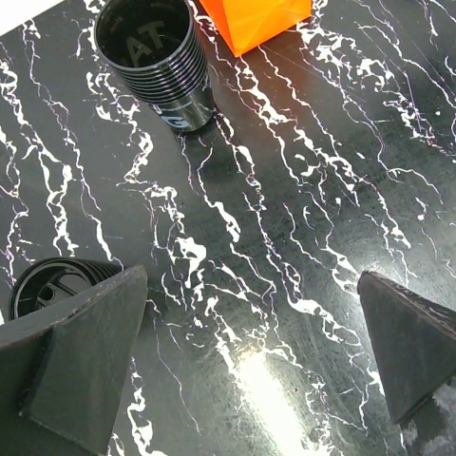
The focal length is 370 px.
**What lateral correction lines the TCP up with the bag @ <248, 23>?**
1.3 centimeters to the left

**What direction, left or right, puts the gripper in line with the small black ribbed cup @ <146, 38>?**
left

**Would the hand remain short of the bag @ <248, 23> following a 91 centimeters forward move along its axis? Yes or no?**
no

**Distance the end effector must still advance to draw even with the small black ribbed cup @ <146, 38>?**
roughly 30.8 centimeters

